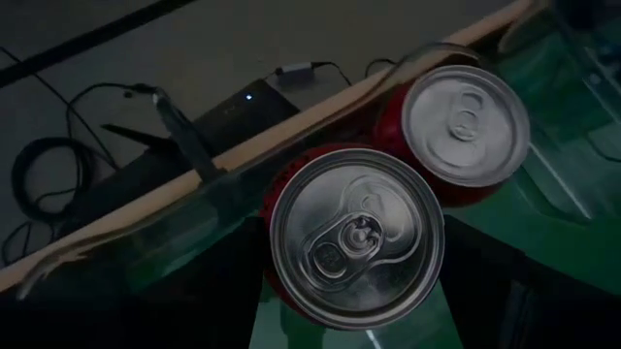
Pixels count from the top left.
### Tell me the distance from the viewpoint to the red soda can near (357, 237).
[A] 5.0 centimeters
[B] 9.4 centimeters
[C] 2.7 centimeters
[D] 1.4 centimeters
B

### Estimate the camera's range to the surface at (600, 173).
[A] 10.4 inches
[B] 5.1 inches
A

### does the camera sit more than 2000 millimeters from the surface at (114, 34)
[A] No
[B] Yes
A

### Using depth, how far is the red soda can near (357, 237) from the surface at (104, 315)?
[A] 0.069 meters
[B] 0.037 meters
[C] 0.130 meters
A

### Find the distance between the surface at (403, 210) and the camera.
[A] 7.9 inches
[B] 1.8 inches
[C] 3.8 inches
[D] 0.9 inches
C

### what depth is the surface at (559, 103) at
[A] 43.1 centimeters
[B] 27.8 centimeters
B

